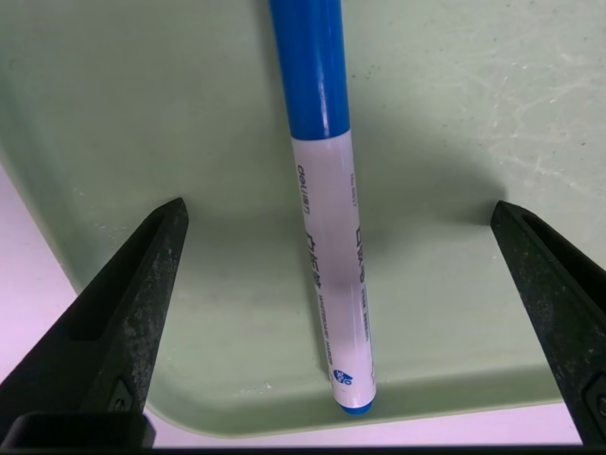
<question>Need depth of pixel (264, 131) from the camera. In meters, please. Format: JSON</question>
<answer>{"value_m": 0.114}</answer>
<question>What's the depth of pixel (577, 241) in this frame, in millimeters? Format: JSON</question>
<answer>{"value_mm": 131}</answer>
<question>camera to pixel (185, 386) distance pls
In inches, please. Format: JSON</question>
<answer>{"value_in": 6.5}</answer>
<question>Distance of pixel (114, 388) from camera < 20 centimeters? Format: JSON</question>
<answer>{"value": true}</answer>
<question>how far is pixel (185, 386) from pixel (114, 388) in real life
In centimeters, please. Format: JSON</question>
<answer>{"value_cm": 9.8}</answer>
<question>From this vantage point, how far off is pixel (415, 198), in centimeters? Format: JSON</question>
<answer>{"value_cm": 12.3}</answer>
